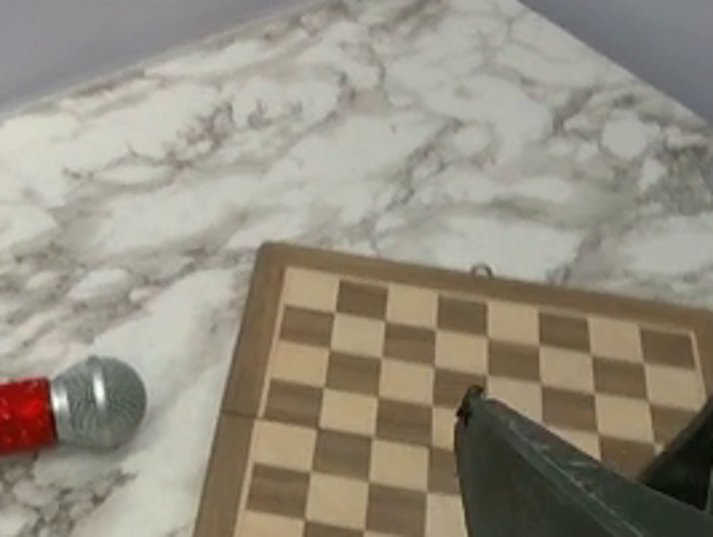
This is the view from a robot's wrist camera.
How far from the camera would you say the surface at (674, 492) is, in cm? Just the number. 30.3
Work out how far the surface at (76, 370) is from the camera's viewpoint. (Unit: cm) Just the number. 55.3
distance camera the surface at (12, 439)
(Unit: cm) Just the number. 53.9
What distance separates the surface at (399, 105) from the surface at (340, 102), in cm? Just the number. 4.6
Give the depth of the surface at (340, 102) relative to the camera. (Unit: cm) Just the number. 83.6
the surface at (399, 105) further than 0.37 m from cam yes
